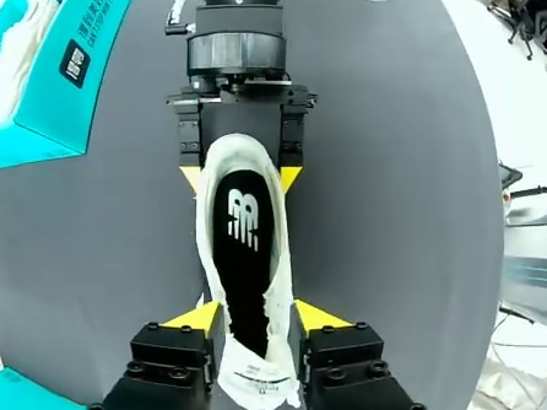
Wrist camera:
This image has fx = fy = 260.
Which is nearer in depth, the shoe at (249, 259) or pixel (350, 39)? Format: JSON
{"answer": "shoe at (249, 259)"}

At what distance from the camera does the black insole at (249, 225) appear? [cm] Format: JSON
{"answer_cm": 25.2}

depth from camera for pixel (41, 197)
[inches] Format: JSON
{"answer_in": 10.9}

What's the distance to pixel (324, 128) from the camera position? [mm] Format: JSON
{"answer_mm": 308}

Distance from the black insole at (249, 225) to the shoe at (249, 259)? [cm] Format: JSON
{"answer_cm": 3.4}

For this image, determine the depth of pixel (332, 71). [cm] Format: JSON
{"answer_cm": 31.7}

